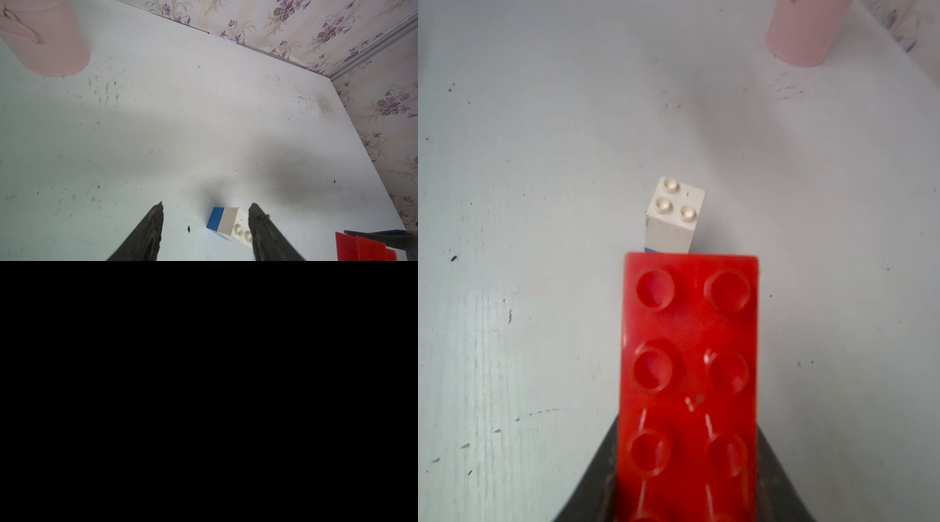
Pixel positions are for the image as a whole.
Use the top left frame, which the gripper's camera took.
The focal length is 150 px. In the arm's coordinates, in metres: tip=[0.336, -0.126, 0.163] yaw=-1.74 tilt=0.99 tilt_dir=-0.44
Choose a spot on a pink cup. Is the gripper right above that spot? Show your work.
Pink cup: at (45, 40)
Where the gripper would land: (168, 209)
Offset right in the picture ~ -0.191 m
Offset up in the picture ~ 0.185 m
Picture right, in the arm's axes = (cos(yaw), sin(yaw)) = (cos(-1.74), sin(-1.74)) = (-0.168, -0.986)
Picture up, in the arm's axes = (-sin(yaw), cos(yaw)) = (0.986, -0.168)
Move = offset right * picture right + offset up * picture up = -0.191 * (-0.168, -0.986) + 0.185 * (0.986, -0.168) = (0.214, 0.157) m
New position = tip + move = (0.336, -0.126) + (0.214, 0.157) = (0.550, 0.031) m
Distance to move = sqrt(0.214**2 + 0.157**2) = 0.265 m
Lined up (within 0.02 m)? 0.265 >= 0.02, so no
